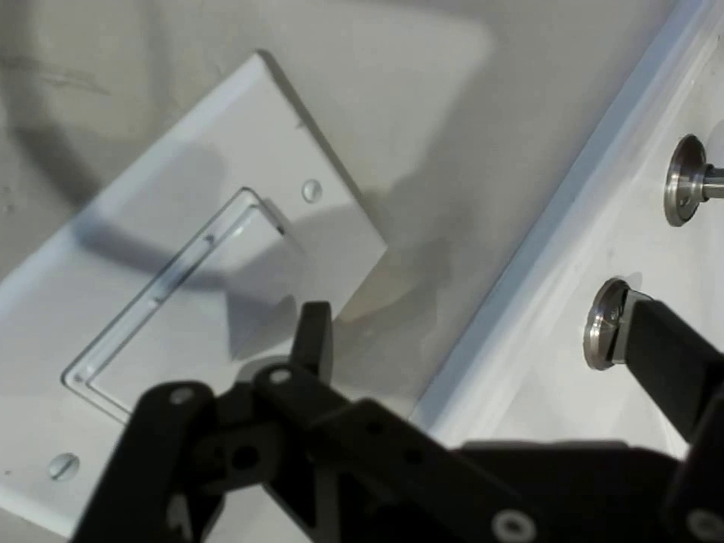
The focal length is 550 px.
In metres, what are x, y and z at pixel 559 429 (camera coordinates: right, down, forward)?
(0.123, 0.099, 0.342)

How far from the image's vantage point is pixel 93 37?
12.8 centimetres

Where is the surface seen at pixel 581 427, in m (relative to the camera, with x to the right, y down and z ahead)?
(0.147, 0.105, 0.366)

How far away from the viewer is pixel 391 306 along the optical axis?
20.8 centimetres

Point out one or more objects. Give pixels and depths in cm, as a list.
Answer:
- deadbolt (597, 325): 34.4 cm
- wide rocker switch (165, 339): 14.3 cm
- white switch plate (45, 325): 12.7 cm

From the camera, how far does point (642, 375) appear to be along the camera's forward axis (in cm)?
15.1

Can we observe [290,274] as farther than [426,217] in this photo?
No

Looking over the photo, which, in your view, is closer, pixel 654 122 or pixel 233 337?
pixel 233 337

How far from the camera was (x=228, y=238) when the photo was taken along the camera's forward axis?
15.0 centimetres

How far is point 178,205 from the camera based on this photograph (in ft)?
0.466

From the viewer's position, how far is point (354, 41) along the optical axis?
6.93 inches

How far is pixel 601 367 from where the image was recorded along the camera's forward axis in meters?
0.359

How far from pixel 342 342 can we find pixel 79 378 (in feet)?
0.280

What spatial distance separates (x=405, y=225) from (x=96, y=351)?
11.4cm

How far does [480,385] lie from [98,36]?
0.189 meters

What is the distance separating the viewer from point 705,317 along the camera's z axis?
20.68 inches

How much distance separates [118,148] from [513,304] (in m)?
0.176

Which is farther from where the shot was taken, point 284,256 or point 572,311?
point 572,311
